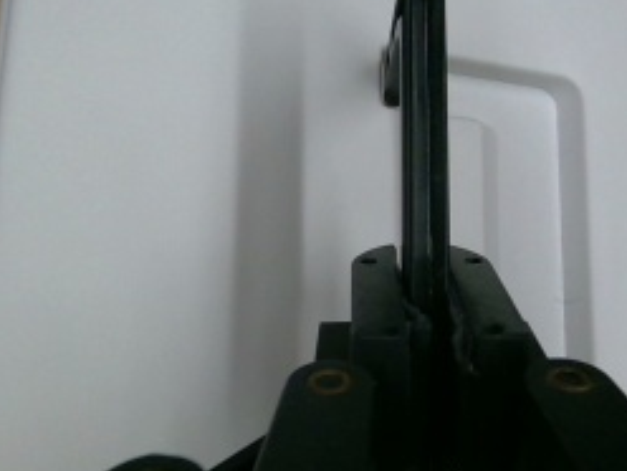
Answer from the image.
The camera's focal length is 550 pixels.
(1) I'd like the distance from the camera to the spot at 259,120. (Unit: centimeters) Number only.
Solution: 20.4
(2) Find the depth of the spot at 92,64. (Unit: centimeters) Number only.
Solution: 19.5
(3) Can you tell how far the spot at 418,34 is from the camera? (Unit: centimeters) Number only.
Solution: 9.6
